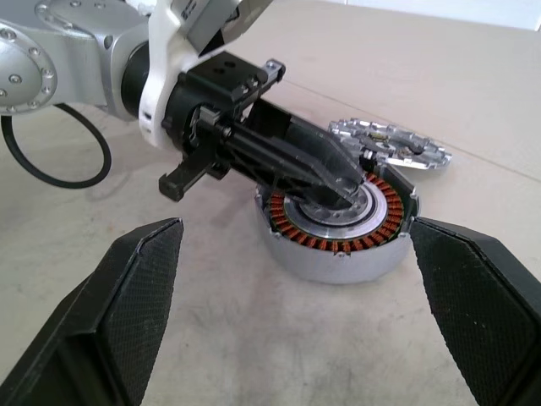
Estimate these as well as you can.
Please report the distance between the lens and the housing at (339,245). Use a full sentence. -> The distance from the camera to the housing at (339,245) is 171 mm.
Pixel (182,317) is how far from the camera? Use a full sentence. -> As far as I can tell, pixel (182,317) is 172 mm from the camera.
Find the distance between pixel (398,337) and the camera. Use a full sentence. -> The image puts pixel (398,337) at a depth of 153 mm.
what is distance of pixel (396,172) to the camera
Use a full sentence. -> The distance from the camera to pixel (396,172) comes out to 203 mm.
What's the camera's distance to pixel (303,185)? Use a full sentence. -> Pixel (303,185) lies at roughly 167 mm from the camera.
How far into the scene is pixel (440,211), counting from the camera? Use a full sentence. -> Seen from the camera, pixel (440,211) lies at a depth of 207 mm.
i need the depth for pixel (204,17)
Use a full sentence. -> The distance from the camera to pixel (204,17) is 135 mm.
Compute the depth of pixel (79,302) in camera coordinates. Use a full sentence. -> From the viewpoint of this photo, pixel (79,302) is 61 mm away.
